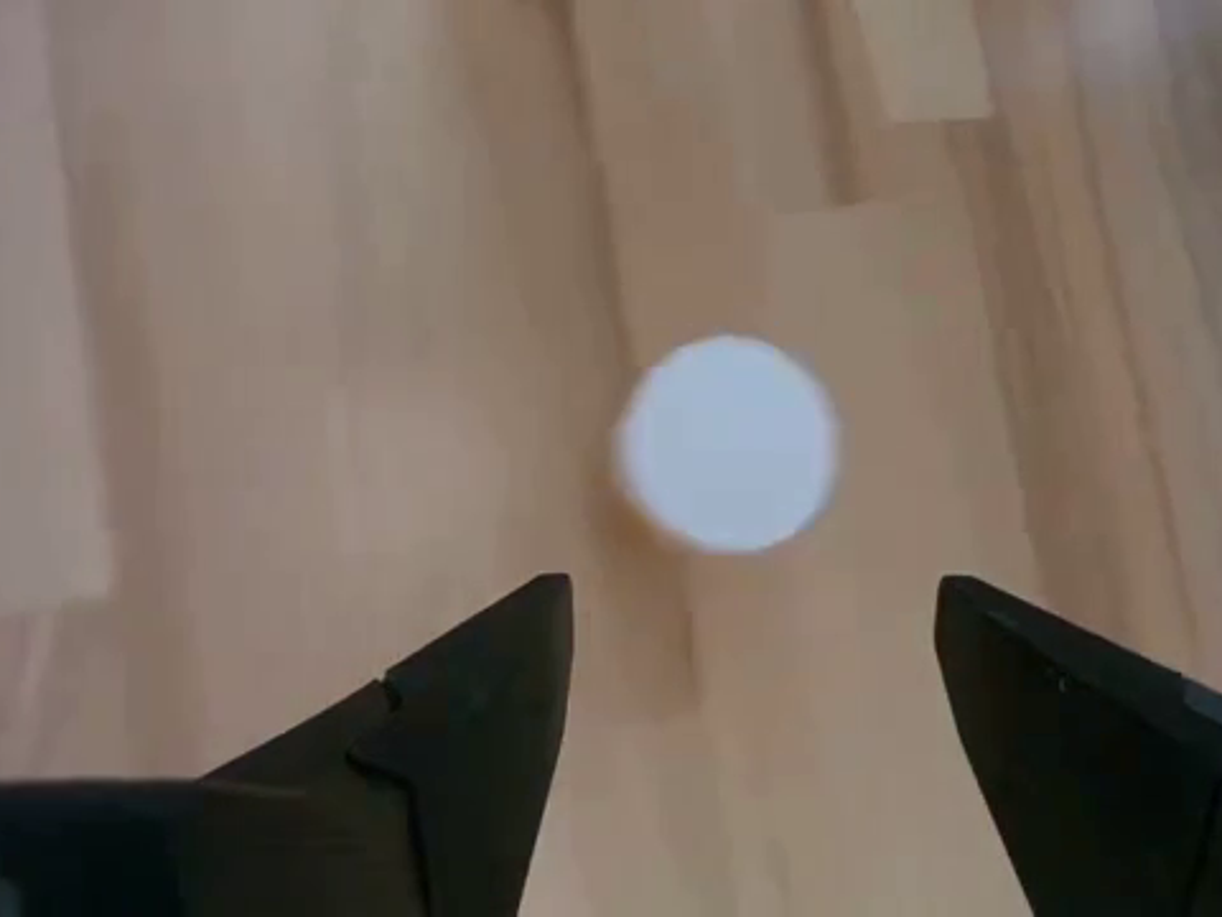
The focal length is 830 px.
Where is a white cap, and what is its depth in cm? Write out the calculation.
Location: (729, 444)
Edge pixels: (726, 334), (726, 554)
Apparent size = 554 − 334 = 220 px
Actual size ≈ 4.6 cm
Depth = focal length × actual size ÷ apparent size = 830 × 4.6 ÷ 220 = 17.4 cm
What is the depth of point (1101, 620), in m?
0.255
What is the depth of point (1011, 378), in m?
0.259
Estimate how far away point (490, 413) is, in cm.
22.5
